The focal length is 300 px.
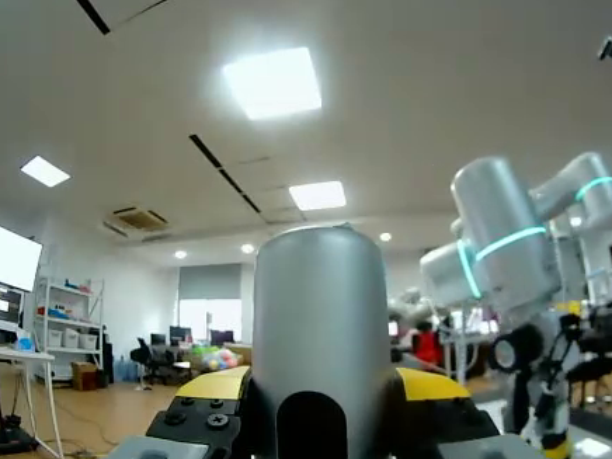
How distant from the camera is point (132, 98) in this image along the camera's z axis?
1.915 m

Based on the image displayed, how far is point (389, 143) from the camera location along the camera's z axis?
2.707 m

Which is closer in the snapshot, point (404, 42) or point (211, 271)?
point (404, 42)

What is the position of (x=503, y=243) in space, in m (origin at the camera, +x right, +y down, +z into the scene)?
(0.219, 0.014, 0.279)

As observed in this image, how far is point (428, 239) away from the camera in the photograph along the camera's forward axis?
4982 mm

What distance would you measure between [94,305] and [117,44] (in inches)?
170.63

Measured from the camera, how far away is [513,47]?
1.443 meters

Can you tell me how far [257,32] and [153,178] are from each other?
7.091ft

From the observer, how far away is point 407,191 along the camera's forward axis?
11.749 feet

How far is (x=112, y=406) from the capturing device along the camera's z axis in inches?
99.40

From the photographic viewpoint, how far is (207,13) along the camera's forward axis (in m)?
1.374

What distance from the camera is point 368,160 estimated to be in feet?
9.755

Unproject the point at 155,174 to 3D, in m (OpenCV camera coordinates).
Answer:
(-1.687, -0.620, 2.983)

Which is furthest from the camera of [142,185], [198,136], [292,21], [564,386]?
[142,185]

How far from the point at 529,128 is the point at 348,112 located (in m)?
1.864

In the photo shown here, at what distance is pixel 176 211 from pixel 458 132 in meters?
3.616

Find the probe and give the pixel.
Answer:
(317, 319)

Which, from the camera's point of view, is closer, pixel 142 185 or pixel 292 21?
pixel 292 21
